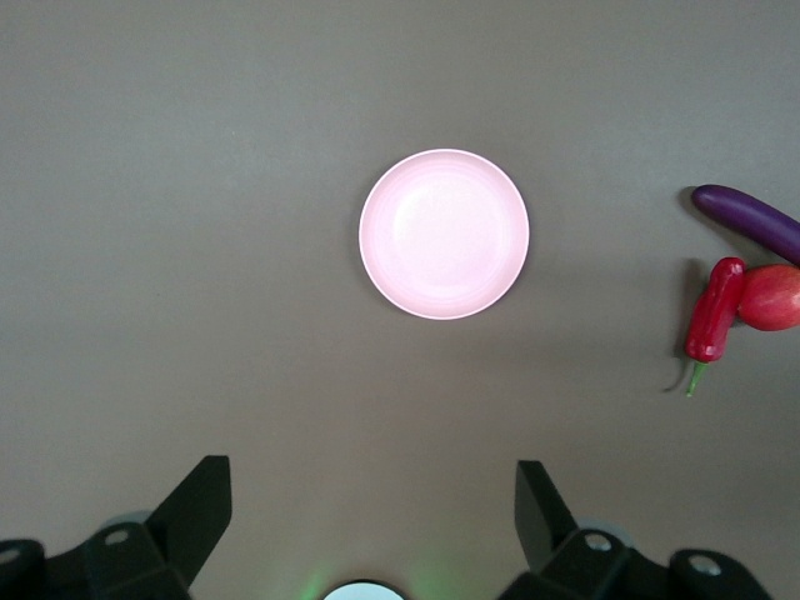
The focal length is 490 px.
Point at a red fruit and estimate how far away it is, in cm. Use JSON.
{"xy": [773, 299], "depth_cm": 54.0}
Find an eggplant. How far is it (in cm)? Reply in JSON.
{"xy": [750, 218], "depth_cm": 54.1}
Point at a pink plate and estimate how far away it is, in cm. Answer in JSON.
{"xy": [444, 234], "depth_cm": 58.5}
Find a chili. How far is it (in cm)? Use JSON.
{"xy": [713, 314], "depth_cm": 57.1}
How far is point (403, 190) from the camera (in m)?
0.572
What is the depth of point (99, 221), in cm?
59.2
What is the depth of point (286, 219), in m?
0.589
